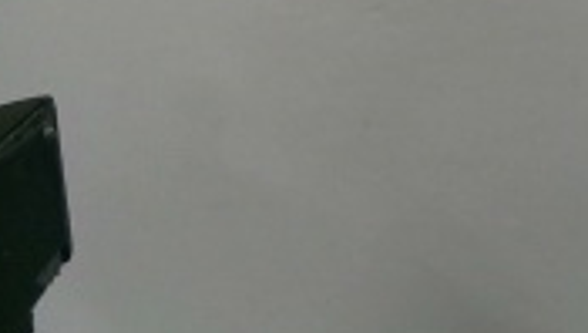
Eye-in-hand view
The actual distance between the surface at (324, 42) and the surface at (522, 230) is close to 0.065m.
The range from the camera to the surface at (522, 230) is 0.151m.
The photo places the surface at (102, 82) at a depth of 0.180m.
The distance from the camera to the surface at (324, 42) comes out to 0.178m.
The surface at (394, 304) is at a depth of 0.147m.
